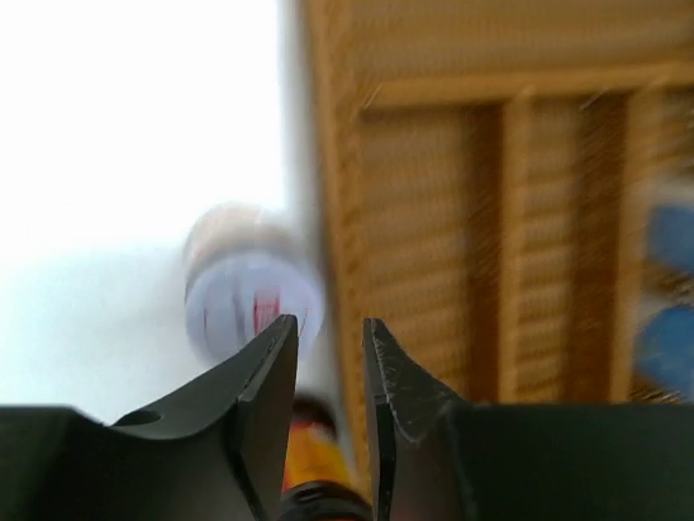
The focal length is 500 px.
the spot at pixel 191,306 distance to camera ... 21.5 centimeters
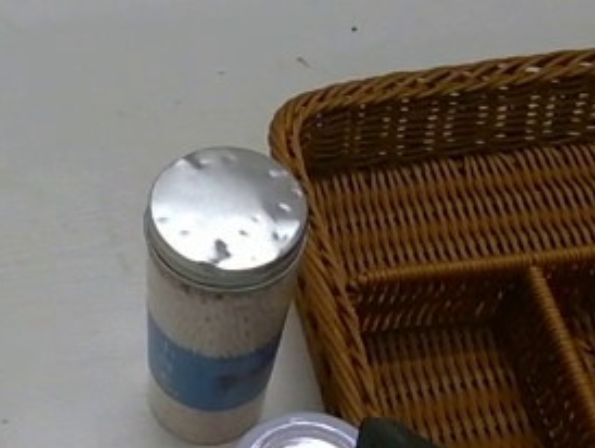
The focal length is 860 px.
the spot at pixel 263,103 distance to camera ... 55.4 centimeters
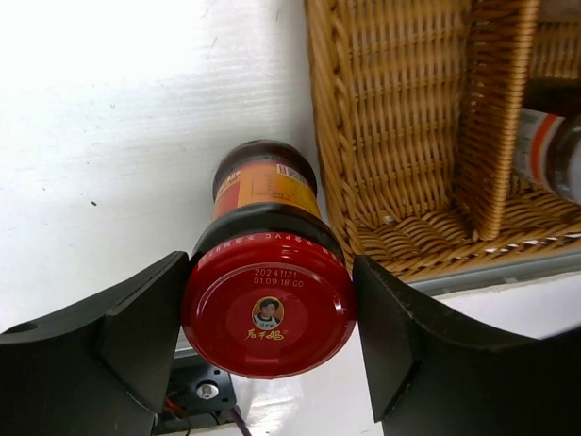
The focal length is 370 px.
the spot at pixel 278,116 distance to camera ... 23.8 centimeters
